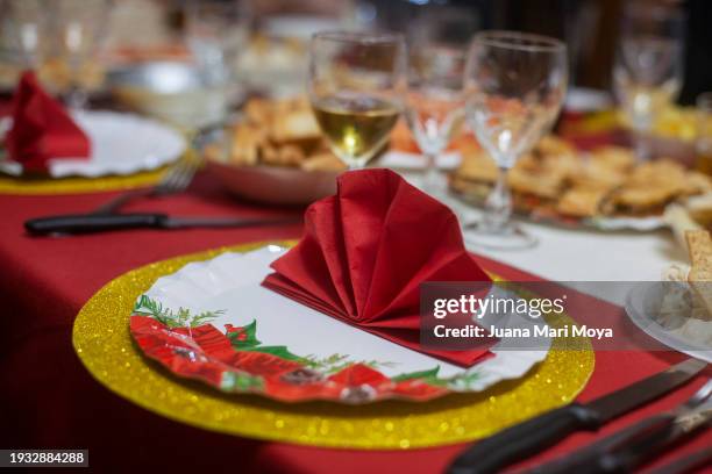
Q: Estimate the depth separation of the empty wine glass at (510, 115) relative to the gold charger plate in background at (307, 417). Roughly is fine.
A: About 29 cm
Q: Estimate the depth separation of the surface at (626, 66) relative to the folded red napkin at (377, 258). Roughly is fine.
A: About 59 cm
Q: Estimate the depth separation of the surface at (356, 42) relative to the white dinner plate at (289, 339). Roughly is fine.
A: About 18 cm
